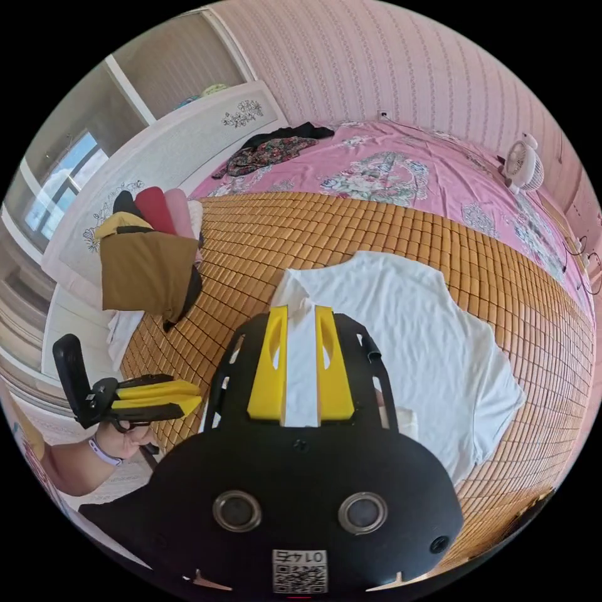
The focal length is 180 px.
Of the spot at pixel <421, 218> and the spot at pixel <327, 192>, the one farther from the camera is the spot at pixel <327, 192>.
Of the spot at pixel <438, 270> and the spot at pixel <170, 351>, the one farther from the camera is the spot at pixel <170, 351>.
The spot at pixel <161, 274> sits 13.3 inches from the camera.
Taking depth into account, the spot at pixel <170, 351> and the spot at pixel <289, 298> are 12.8 inches apart.
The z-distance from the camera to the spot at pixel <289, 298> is 12.3 inches.
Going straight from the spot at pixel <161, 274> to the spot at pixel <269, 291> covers 10.8 inches.
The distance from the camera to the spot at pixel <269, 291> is 13.4 inches.
